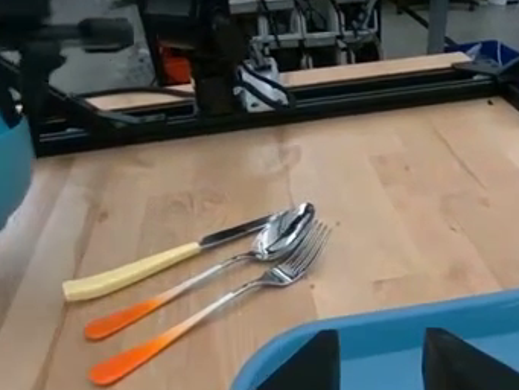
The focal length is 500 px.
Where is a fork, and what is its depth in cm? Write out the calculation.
Pixel: (283, 274)
Endpoints: (101, 384), (327, 237)
Span in pixels = √((327 − 101)² + (384 − 237)²) = 270 px
Physical span ≈ 20.1 cm
Depth = focal length × physical span ÷ span in pixels = 500 × 20.1 ÷ 270 = 37.2 cm
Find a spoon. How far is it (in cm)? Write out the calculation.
Pixel: (283, 232)
Endpoints: (100, 339), (314, 216)
Span in pixels = √((314 − 100)² + (339 − 216)²) = 247 px
Physical span ≈ 18.5 cm
Depth = focal length × physical span ÷ span in pixels = 500 × 18.5 ÷ 247 = 37.4 cm
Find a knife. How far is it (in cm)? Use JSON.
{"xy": [87, 288], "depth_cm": 37.5}
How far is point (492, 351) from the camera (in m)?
0.313
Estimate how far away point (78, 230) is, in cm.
45.1
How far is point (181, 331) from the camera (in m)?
0.347
